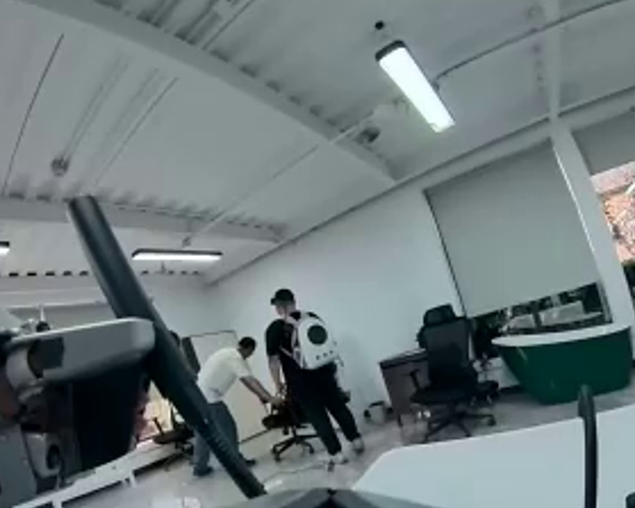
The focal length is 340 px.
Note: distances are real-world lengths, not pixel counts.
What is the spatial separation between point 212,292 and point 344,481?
14.146 ft

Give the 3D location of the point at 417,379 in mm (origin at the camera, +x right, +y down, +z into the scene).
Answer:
(965, 1180, 3036)

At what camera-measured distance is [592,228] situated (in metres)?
2.950

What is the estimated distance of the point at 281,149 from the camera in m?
3.186

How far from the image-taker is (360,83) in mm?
2576

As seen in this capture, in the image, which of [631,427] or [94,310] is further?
[94,310]

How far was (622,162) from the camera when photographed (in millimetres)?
2846

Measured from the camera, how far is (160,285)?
5259 millimetres

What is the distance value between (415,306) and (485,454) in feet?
10.045

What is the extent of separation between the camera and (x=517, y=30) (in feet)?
7.204

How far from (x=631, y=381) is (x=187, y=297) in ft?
19.616

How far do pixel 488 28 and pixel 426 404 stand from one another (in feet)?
9.591

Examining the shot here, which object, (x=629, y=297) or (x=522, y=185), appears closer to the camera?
(x=629, y=297)

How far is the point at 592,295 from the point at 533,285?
0.655 m

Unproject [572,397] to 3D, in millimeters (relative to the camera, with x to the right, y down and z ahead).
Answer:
(2211, 1149, 2332)

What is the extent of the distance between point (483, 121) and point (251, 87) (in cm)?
251.5

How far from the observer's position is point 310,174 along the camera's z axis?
3.789m

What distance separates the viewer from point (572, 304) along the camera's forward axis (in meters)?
3.140

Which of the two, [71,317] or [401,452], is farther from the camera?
[71,317]

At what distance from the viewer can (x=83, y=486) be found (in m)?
3.033

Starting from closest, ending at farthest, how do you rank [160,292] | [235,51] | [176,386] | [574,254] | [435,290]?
[176,386] < [235,51] < [574,254] < [435,290] < [160,292]

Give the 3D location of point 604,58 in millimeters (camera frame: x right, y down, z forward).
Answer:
(2543, -1940, 2459)

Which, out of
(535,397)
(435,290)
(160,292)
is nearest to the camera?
(535,397)
